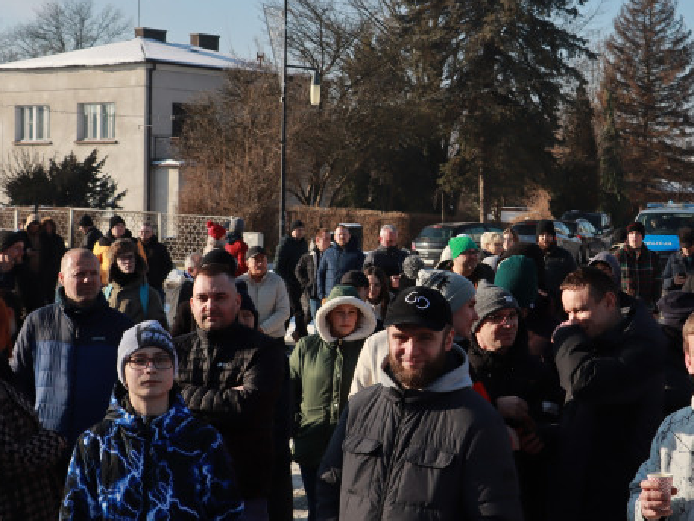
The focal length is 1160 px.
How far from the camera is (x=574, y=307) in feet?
15.0

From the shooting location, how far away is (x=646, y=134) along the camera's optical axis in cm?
6463

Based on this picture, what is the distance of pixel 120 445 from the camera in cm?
408

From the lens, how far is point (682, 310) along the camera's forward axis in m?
6.05

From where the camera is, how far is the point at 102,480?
13.4 feet

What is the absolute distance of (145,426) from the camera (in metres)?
4.09

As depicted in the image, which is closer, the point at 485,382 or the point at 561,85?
the point at 485,382

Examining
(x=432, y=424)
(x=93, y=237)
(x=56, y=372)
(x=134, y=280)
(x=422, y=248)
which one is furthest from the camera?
(x=422, y=248)

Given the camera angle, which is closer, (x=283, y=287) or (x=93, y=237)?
(x=283, y=287)

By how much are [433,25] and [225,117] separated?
8.10 meters

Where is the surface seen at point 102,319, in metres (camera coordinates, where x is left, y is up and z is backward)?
(1.22, -0.30, -5.92)

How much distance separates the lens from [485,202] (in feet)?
139

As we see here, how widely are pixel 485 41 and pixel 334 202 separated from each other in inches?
314

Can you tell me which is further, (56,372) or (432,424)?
(56,372)

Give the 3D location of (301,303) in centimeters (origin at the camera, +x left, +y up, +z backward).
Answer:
(61, -58, -1581)

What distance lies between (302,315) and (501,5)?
28.6 meters

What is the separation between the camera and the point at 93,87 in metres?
50.2

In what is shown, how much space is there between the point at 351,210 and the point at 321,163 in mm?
3283

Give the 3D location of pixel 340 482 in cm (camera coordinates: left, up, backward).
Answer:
(2, -77, -399)

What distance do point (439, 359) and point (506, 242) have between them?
7.99m

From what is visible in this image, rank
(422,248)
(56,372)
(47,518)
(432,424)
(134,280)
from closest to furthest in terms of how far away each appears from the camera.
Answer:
(432,424) → (47,518) → (56,372) → (134,280) → (422,248)

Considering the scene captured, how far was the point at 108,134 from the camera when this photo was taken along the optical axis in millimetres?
49892

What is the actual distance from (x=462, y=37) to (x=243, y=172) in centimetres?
979
